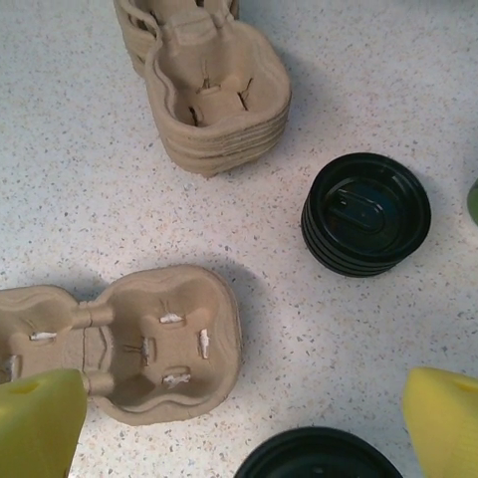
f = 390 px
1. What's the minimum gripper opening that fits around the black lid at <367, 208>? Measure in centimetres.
9 centimetres.
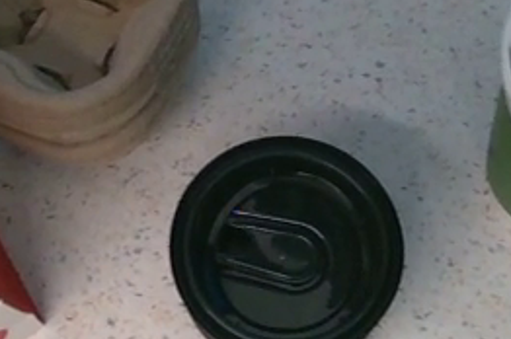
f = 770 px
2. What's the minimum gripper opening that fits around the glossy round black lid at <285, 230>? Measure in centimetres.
9 centimetres.
